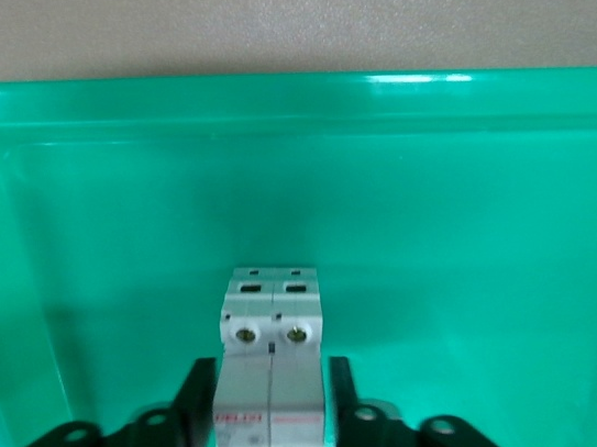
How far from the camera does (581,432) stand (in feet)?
0.716

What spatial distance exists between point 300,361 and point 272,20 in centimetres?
12.0

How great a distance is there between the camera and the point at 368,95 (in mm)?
136

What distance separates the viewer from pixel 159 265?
0.184 meters

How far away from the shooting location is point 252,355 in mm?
150

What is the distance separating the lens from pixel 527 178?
16.9cm

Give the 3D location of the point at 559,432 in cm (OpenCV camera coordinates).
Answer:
(13.5, 10.9, 21.8)

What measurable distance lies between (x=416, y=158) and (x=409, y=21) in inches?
1.96

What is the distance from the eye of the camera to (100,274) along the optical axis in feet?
0.609

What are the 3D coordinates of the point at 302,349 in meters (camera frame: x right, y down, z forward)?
(0.002, 0.045, 0.150)

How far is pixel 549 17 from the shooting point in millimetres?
149

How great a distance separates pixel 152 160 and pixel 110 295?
67 mm

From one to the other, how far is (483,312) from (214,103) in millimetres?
147

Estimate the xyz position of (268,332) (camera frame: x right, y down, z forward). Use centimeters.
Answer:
(-1.0, 3.8, 14.8)

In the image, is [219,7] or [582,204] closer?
[219,7]

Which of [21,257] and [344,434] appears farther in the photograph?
[21,257]

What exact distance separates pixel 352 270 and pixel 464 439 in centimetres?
9.0

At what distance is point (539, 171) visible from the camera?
0.168 metres

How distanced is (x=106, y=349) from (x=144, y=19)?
14.6 centimetres

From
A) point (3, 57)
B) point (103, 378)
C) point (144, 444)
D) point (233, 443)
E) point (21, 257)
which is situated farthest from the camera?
point (103, 378)

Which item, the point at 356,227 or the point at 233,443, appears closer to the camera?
the point at 233,443

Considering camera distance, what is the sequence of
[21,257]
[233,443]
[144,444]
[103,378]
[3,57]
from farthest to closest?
1. [103,378]
2. [21,257]
3. [3,57]
4. [233,443]
5. [144,444]

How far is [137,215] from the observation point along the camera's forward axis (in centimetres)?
17.6
